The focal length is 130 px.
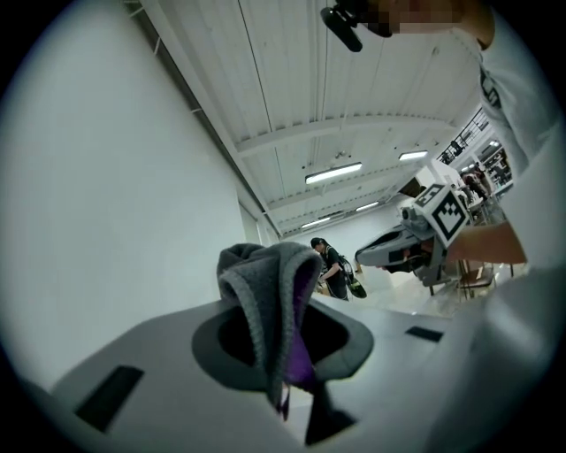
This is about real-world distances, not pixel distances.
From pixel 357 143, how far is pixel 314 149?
0.945 metres

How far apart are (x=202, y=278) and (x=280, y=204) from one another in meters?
2.830

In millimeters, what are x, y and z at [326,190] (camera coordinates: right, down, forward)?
(1117, -918, 3274)

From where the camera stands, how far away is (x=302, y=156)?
210.4 cm

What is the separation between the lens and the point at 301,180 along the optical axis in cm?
278.6

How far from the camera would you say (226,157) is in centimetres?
163.6

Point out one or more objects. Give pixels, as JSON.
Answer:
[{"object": "cloth", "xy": [270, 306]}]

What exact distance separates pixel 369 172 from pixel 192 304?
172.20 inches

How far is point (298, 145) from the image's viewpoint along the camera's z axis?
6.098 feet

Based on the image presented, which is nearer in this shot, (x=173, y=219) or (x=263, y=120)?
(x=173, y=219)

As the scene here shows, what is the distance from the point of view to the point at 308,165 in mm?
2363

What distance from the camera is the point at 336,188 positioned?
10.726 ft

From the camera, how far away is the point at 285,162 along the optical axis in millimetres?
2133

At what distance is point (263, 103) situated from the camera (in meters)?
1.134

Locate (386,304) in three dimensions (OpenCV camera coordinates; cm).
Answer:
(184.6, 141.4, 183.9)

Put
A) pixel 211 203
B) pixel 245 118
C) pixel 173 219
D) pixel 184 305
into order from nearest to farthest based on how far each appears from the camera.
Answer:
pixel 184 305 < pixel 173 219 < pixel 211 203 < pixel 245 118

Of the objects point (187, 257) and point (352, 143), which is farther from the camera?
point (352, 143)

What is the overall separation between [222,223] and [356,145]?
2705 mm
